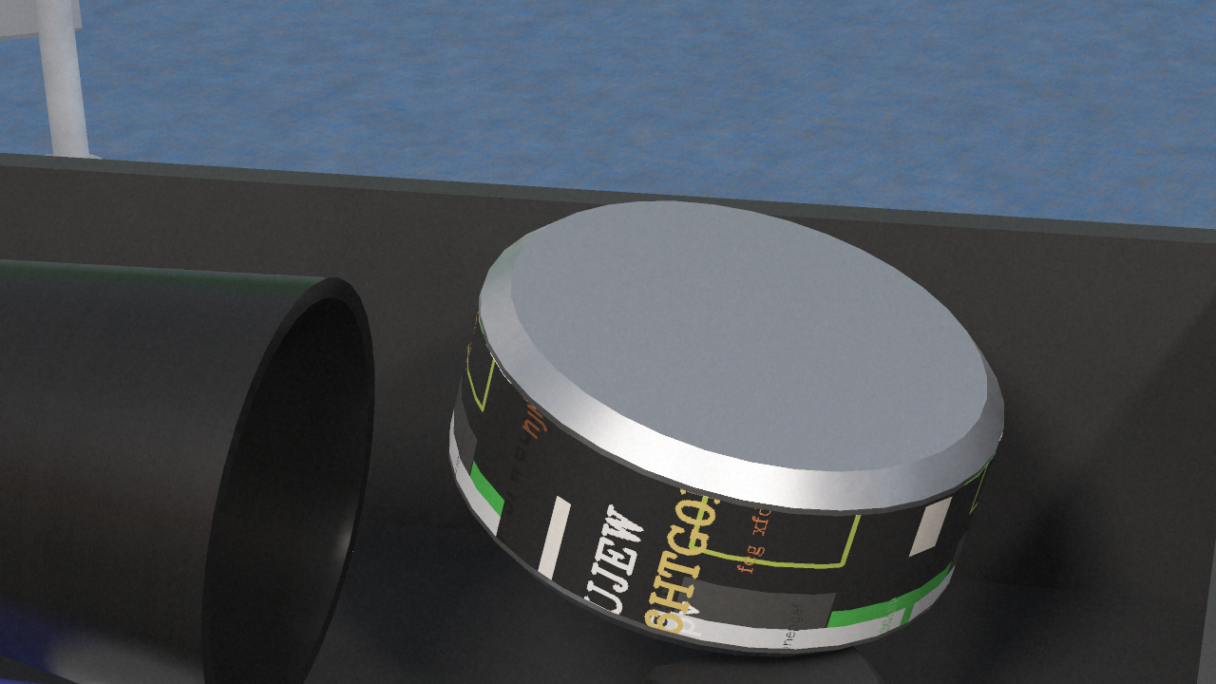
<question>Determine whether the can at <722, 427> is located at a distance greater than 0.7 meters from the camera.
A. No
B. Yes</question>
<answer>A.</answer>
<question>So how far away from us is the surface at <53, 93> in this picture?
A. 0.77 meters
B. 2.04 meters
C. 1.26 meters</question>
<answer>B.</answer>
<question>What distance separates the surface at <972, 100> from the can at <722, 427>?
A. 3.27 meters
B. 6.20 meters
C. 1.72 meters</question>
<answer>A.</answer>
